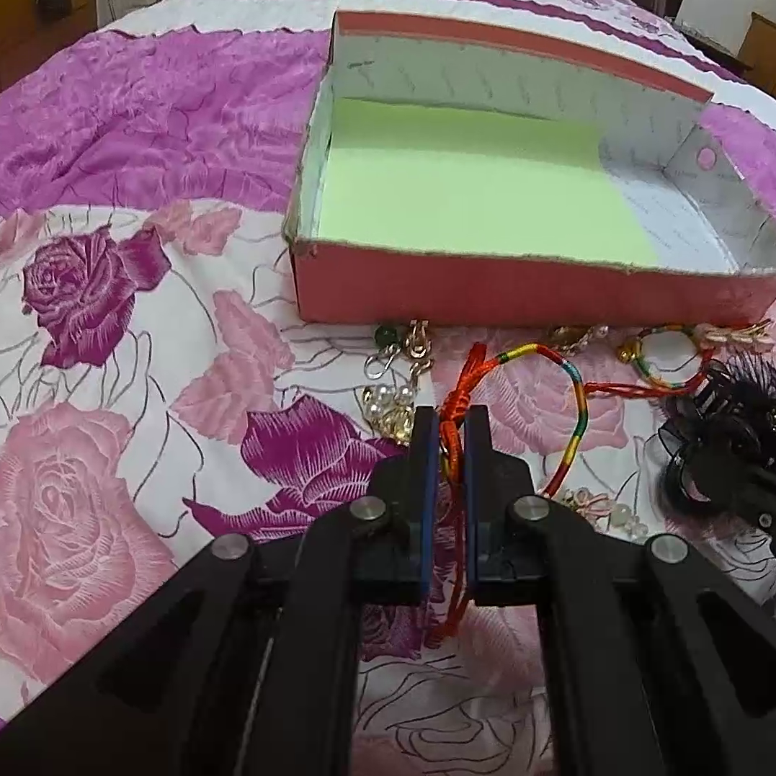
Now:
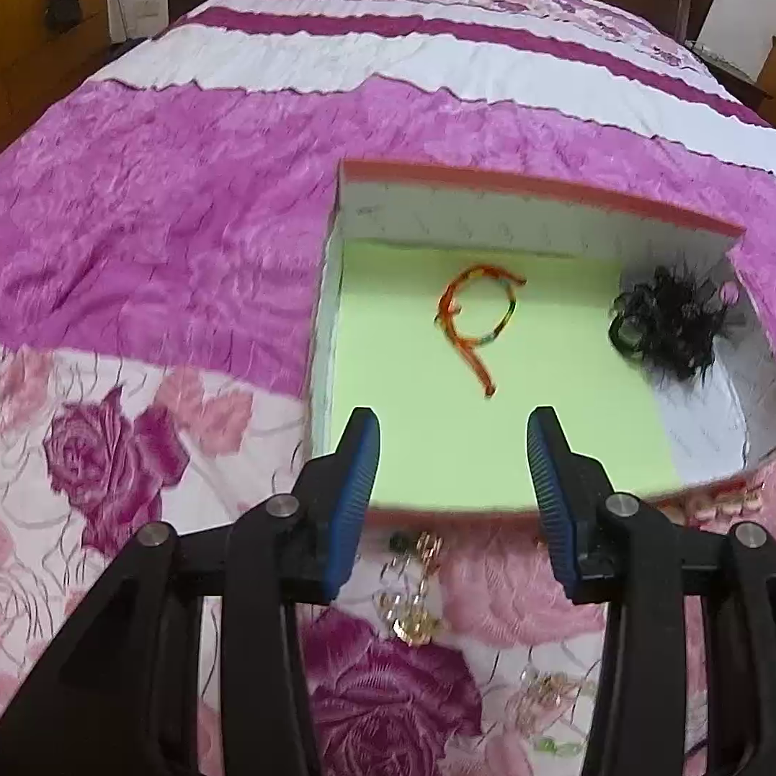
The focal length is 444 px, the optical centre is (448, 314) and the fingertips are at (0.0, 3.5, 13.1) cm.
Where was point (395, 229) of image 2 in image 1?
[383, 86]
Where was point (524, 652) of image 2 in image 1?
[536, 461]
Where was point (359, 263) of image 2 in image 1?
[349, 119]
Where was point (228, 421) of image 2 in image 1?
[214, 231]
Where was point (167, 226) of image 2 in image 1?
[170, 104]
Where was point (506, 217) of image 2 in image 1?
[485, 72]
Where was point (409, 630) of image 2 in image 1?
[396, 426]
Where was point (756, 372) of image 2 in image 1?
[744, 224]
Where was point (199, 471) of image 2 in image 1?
[179, 275]
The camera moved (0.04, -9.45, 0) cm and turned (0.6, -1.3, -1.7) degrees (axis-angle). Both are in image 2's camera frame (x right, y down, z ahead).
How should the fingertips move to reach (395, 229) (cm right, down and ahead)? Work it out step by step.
Same point in image 1: (383, 86)
Lens distortion: too large to triangulate
Estimated depth ≈ 25.5 cm
Right of the camera = (x − centre x) × depth / focal length = (395 − 448) × 25.5 / 444 = -3.0 cm
Down from the camera = (y − centre y) × depth / focal length = (229 − 314) × 25.5 / 444 = -4.9 cm
From the fingertips = (right, down, depth) − fingertips = (-3.0, -4.9, 25.5) − (0.0, 3.5, 13.1) = (-3.0, -8.4, 12.4) cm
Would closing now pinch that exact spot? no
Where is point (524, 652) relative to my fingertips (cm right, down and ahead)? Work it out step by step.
Same point in image 1: (536, 461)
Lens distortion: too large to triangulate
Estimated depth ≈ 15.3 cm
Right of the camera ≈ 3.4 cm
Down from the camera ≈ 15.1 cm
From the fingertips = (right, down, depth) − fingertips = (3.4, 15.1, 15.3) − (0.0, 3.5, 13.1) = (3.4, 11.6, 2.2) cm
Would closing now pinch that exact spot? no
